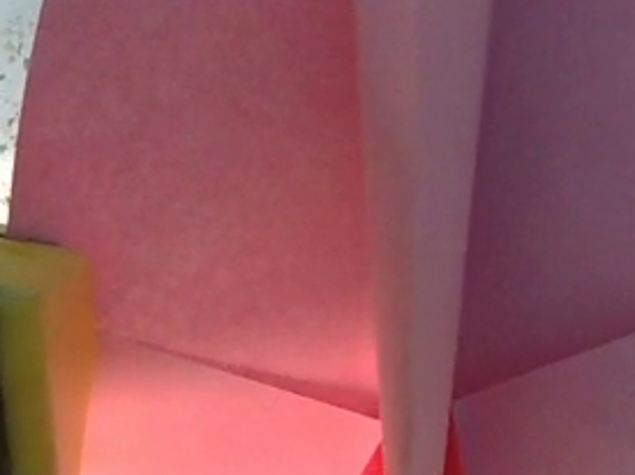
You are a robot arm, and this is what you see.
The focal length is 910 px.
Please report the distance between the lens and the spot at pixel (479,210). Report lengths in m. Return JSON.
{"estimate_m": 0.112}
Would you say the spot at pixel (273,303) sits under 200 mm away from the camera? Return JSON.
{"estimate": true}
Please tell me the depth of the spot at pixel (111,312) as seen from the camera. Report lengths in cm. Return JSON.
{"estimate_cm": 11.0}
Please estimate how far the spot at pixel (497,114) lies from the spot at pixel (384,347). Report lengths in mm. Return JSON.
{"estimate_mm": 31}
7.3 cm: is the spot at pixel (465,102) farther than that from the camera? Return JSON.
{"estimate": true}
